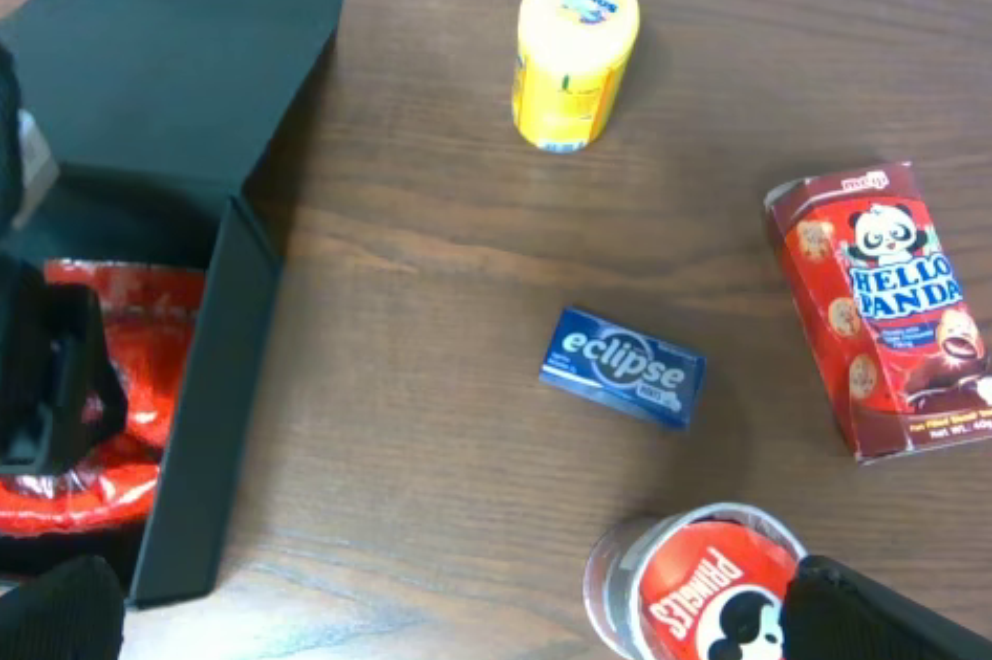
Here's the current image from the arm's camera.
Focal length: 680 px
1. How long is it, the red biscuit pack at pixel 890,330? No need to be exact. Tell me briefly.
It's 14 centimeters long.
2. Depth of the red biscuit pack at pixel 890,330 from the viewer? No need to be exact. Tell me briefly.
Roughly 32 centimeters from the viewpoint.
